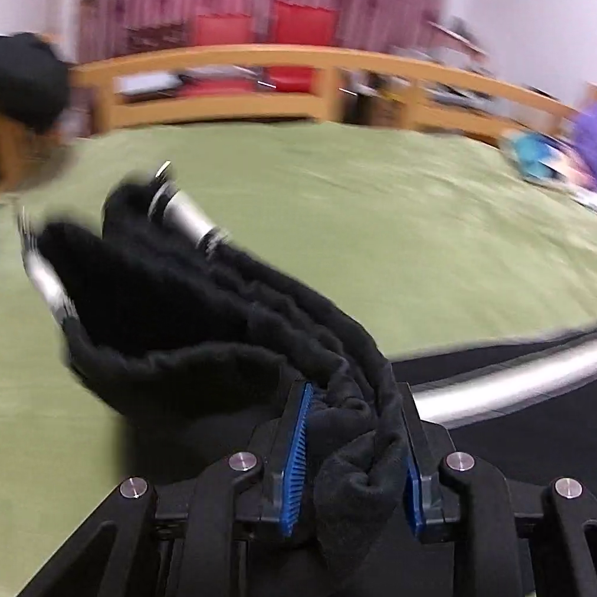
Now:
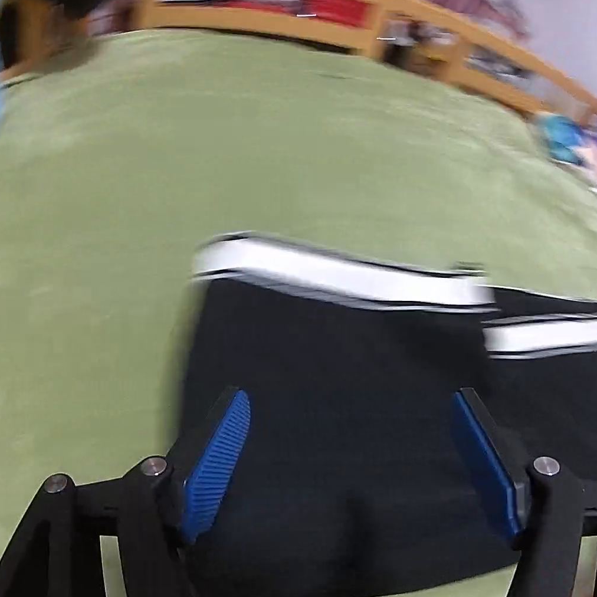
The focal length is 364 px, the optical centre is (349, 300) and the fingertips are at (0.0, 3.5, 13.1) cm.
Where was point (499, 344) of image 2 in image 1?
[465, 407]
